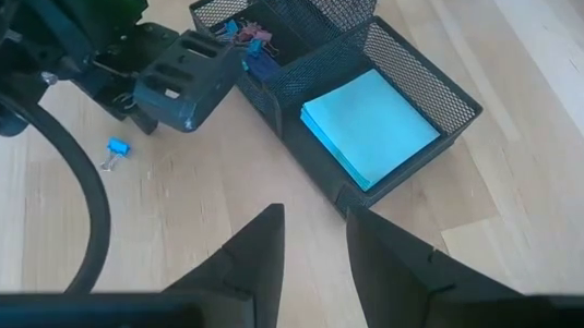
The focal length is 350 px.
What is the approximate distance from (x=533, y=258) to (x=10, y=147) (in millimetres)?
383

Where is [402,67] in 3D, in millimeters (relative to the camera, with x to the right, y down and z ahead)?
(83, -73, 266)

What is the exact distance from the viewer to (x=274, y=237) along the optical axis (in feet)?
0.263

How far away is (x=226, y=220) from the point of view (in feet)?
0.795

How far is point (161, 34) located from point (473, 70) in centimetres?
24.9

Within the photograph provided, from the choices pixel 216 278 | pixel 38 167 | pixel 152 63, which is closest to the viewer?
pixel 216 278

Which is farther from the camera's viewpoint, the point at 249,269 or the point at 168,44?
the point at 168,44

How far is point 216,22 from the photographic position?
30.1 centimetres

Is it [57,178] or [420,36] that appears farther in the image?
[420,36]

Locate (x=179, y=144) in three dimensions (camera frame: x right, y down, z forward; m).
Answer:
(-0.085, -0.015, 0.266)

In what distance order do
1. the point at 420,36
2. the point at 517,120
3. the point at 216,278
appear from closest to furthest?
the point at 216,278 → the point at 517,120 → the point at 420,36

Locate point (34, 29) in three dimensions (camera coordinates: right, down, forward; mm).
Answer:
(-120, -63, 162)

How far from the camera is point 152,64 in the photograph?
0.569 ft

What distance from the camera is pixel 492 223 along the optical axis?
245mm

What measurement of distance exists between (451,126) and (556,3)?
7.80 inches

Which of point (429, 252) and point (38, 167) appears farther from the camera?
point (38, 167)

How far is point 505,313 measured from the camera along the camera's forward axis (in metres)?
0.042

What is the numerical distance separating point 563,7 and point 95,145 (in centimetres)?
42.8

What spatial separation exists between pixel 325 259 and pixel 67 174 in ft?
0.643

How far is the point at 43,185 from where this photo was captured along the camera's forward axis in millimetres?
251

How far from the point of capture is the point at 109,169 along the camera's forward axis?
0.842 feet

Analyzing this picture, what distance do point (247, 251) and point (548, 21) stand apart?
0.379m

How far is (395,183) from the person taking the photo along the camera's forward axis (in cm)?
24.3
